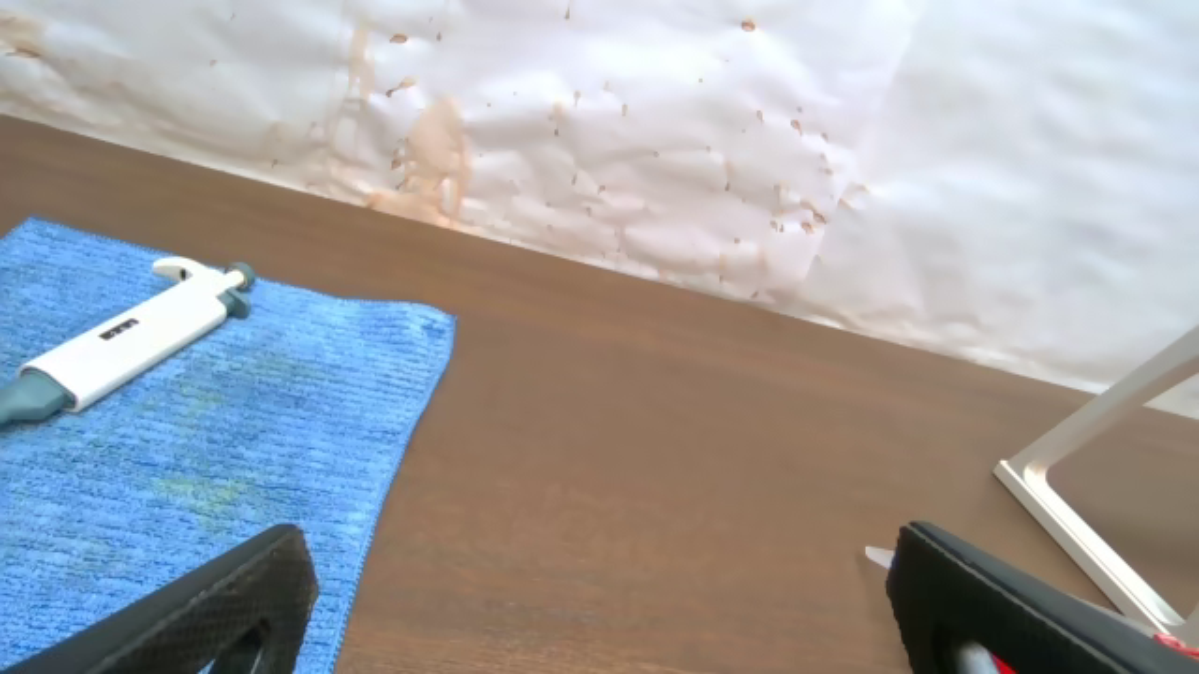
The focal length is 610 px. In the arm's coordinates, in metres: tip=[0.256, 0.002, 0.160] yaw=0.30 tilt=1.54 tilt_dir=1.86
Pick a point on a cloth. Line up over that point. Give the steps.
Cloth: at (207, 468)
Spot straight below the gripper: below the image
Offset right in the image ≈ -0.152 m
Offset up in the image ≈ 0.142 m
Image right, in the arm's axes = (cos(yaw), sin(yaw)) = (cos(0.30), sin(0.30)) = (0.955, 0.296)
Image up, in the arm's axes = (-sin(yaw), cos(yaw)) = (-0.296, 0.955)
Move = offset right · image right + offset up · image up = -0.152 · (0.955, 0.296) + 0.142 · (-0.296, 0.955) = (-0.187, 0.091) m
New position = tip + move = (0.256, 0.002) + (-0.187, 0.091) = (0.069, 0.093) m
Distance to move = √((-0.187)² + 0.091²) = 0.208 m
Already lined up (within 0.02 m)? 0.208 ≥ 0.02, so no
